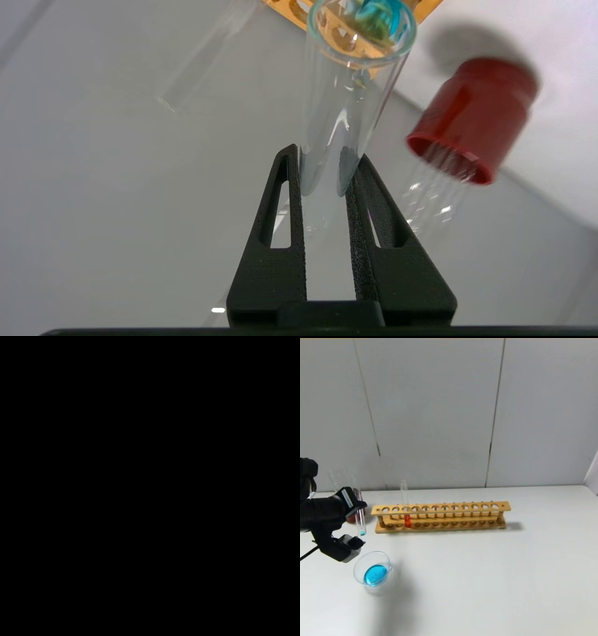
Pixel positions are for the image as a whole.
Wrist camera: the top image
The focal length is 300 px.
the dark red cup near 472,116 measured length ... 11.2 centimetres
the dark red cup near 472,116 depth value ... 24.1 centimetres
